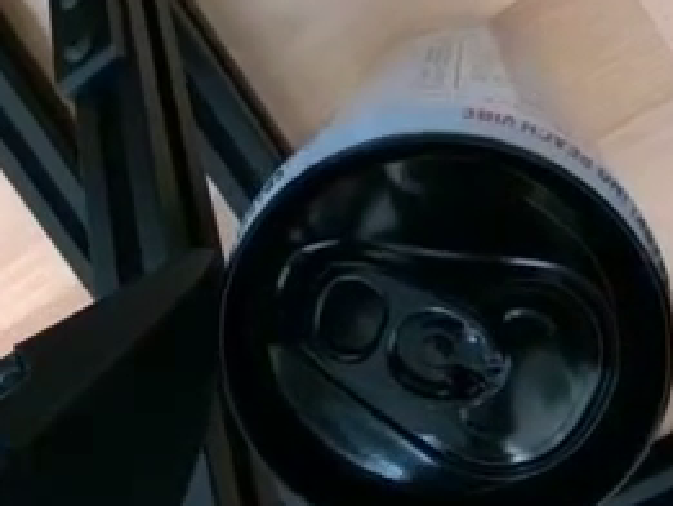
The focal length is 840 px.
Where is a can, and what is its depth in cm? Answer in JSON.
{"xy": [447, 305], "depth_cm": 10.4}
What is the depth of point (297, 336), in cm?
10.7
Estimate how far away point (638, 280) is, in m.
0.100
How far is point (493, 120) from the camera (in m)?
0.106
